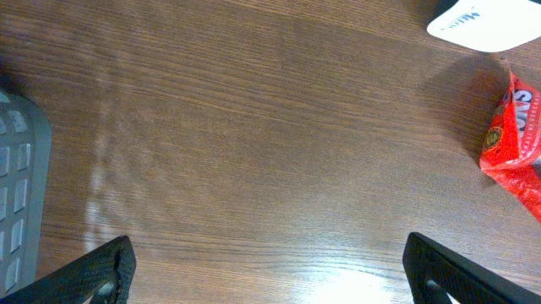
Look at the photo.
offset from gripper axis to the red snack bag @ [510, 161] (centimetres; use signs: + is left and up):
(-25.1, -6.2)
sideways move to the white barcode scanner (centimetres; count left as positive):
-19.8
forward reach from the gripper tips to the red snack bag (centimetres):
18.2
